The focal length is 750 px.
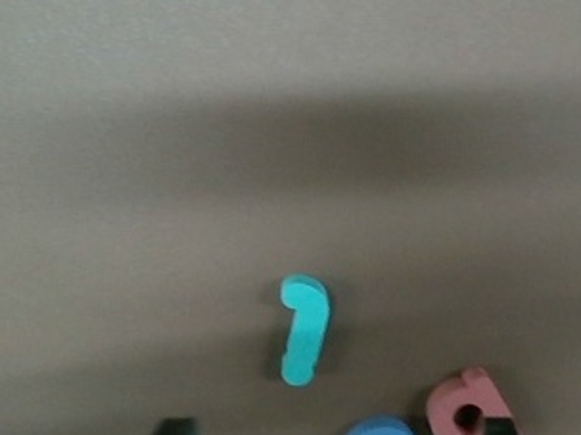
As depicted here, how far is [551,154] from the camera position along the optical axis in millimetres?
222

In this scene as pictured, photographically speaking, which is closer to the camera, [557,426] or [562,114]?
[562,114]

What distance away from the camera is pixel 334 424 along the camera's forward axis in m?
0.243

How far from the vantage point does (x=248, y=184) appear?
8.80 inches

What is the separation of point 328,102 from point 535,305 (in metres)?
0.094

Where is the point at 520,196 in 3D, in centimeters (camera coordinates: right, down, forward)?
(7.2, -0.7, 22.5)

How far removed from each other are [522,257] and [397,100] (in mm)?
64

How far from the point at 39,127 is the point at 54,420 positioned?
91mm

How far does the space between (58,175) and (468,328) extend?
133 mm

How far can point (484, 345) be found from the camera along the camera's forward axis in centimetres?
23.7

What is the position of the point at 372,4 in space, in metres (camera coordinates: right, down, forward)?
(0.024, -0.062, 0.211)

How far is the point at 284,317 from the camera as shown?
234 millimetres

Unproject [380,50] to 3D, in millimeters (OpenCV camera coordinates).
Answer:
(26, -49, 214)

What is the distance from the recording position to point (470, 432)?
0.240 meters

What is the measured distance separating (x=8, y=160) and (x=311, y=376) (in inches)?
4.26

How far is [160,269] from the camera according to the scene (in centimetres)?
23.0

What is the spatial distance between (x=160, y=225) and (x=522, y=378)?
126 mm

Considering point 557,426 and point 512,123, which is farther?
point 557,426

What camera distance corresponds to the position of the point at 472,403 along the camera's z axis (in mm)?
239

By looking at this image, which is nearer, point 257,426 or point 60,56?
point 60,56

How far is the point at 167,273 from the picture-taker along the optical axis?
23.0cm
